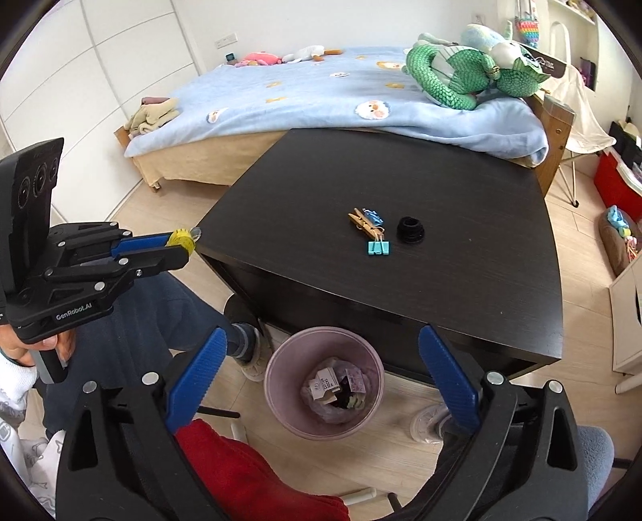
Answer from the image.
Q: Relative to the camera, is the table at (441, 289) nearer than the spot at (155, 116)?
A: Yes.
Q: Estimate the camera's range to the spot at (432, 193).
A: About 34.9 cm.
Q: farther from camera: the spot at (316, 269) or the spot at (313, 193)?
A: The spot at (313, 193).
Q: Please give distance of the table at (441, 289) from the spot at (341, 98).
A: About 55.0 cm.
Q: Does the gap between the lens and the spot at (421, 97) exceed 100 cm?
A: No.
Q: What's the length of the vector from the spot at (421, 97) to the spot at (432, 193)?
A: About 37.8 cm.
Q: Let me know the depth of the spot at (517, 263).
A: About 25.1 cm.
